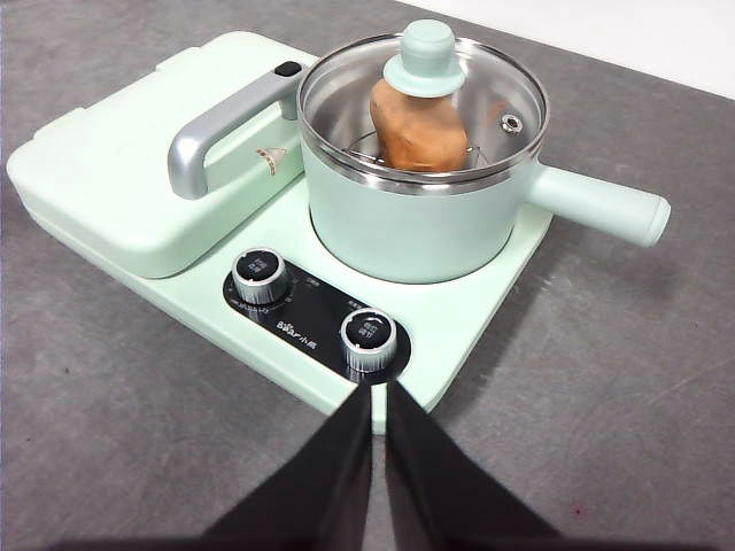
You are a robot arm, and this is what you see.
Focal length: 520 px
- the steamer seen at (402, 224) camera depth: 30.6 centimetres
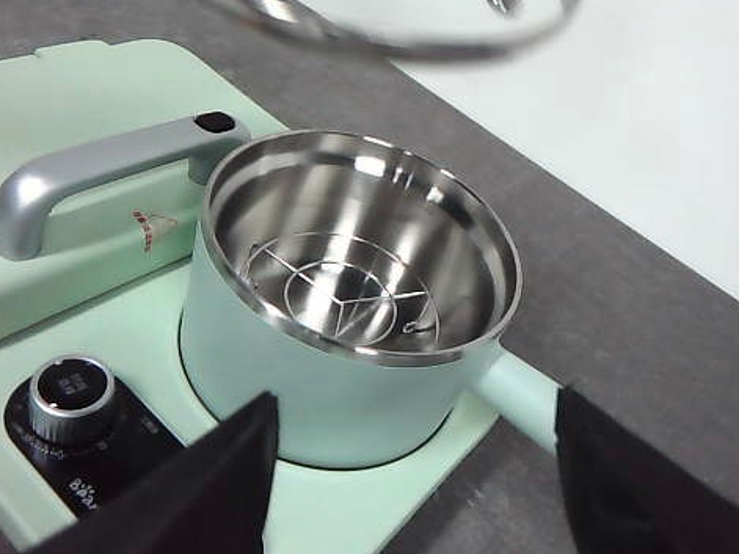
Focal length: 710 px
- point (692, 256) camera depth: 68.0 centimetres
